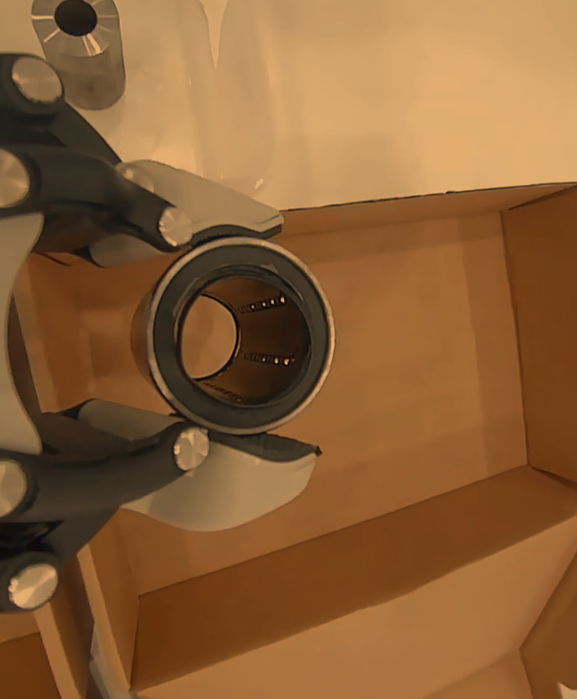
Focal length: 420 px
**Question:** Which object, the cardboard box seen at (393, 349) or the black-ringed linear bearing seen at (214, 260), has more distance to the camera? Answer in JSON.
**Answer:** {"answer": "cardboard box"}

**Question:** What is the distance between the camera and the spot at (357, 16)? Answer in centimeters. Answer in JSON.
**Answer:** {"answer_cm": 27.1}

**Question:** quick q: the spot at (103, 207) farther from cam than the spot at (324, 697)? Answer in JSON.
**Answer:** {"answer": false}

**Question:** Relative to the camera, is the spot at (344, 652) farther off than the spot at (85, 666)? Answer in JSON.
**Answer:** {"answer": true}

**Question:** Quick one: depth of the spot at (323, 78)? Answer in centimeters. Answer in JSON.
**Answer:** {"answer_cm": 26.6}

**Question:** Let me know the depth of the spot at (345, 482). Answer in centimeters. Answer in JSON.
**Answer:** {"answer_cm": 27.9}

